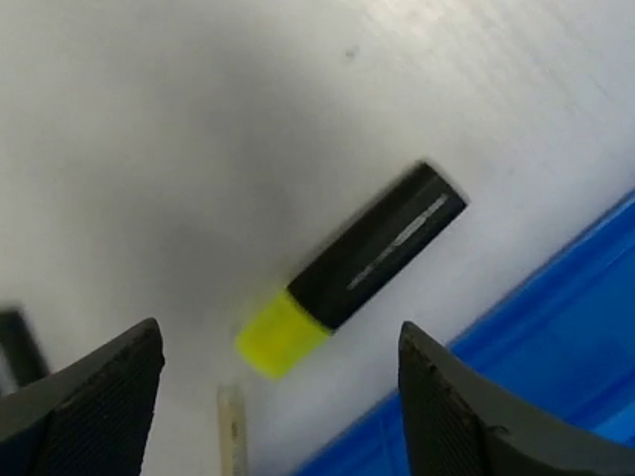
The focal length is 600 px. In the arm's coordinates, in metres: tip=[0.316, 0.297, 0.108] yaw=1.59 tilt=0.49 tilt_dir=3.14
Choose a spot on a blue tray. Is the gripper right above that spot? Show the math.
Blue tray: at (611, 396)
Where the gripper would land: (284, 218)
Offset right in the image ≈ 0.097 m
Offset up in the image ≈ -0.030 m
Image right, in the arm's axes = (cos(yaw), sin(yaw)) = (cos(1.59), sin(1.59)) = (-0.019, 1.000)
Image up, in the arm's axes = (-sin(yaw), cos(yaw)) = (-1.000, -0.019)
Move = offset right × image right + offset up × image up = 0.097 × (-0.019, 1.000) + (-0.030) × (-1.000, -0.019) = (0.028, 0.098) m
Goal = tip + move = (0.316, 0.297) + (0.028, 0.098) = (0.344, 0.395) m
Distance to move = √(0.028² + 0.098²) = 0.102 m
Lined up (within 0.02 m)? 0.102 ≥ 0.02, so no
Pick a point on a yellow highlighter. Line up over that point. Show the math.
Yellow highlighter: at (349, 269)
Where the gripper would land: (284, 218)
Offset right in the image ≈ 0.024 m
Offset up in the image ≈ -0.016 m
Image right, in the arm's axes = (cos(yaw), sin(yaw)) = (cos(1.59), sin(1.59)) = (-0.019, 1.000)
Image up, in the arm's axes = (-sin(yaw), cos(yaw)) = (-1.000, -0.019)
Move = offset right × image right + offset up × image up = 0.024 × (-0.019, 1.000) + (-0.016) × (-1.000, -0.019) = (0.016, 0.024) m
Goal = tip + move = (0.316, 0.297) + (0.016, 0.024) = (0.332, 0.321) m
Distance to move = √(0.016² + 0.024²) = 0.029 m
Lined up to begin with (within 0.02 m)? 0.029 ≥ 0.02, so no
